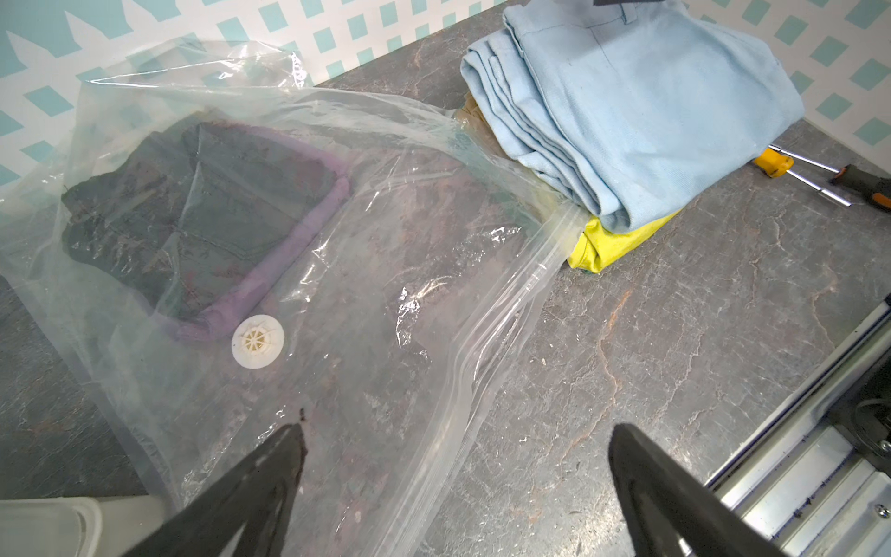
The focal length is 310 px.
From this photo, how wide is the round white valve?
2.3 inches.
